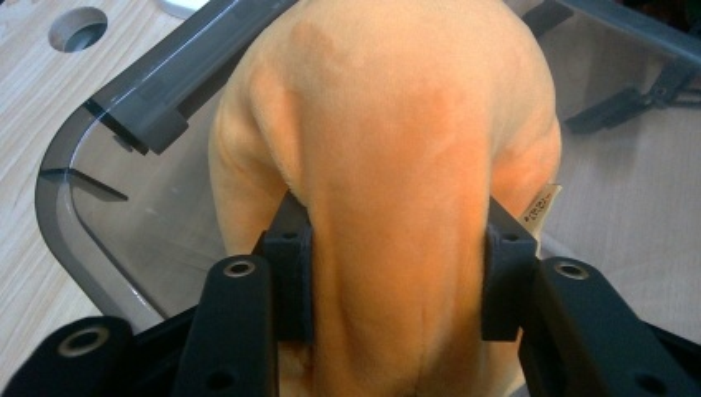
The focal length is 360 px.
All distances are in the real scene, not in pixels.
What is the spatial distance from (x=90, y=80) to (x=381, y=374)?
0.318m

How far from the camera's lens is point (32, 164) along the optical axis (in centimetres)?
25.4

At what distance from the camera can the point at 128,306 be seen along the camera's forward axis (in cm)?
9.1

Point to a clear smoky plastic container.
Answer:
(75, 194)

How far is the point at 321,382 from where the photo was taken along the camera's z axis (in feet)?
0.287

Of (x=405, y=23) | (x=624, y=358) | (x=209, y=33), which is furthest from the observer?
(x=209, y=33)

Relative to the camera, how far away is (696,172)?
22.7cm

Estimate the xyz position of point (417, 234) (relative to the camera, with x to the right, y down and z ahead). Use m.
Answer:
(0.014, 0.007, 0.076)

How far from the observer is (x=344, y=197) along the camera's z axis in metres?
0.079

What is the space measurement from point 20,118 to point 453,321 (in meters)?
0.343

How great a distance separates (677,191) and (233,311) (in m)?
0.278

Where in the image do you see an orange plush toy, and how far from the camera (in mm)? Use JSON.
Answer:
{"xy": [397, 141], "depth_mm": 74}

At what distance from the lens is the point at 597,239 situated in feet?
0.708

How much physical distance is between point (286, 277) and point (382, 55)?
0.051 m

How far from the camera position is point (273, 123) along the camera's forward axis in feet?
0.274

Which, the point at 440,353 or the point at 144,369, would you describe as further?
the point at 440,353

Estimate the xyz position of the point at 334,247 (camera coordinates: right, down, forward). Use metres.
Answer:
(-0.004, 0.011, 0.081)

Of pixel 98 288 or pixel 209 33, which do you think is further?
pixel 209 33

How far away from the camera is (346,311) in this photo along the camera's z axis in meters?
0.082
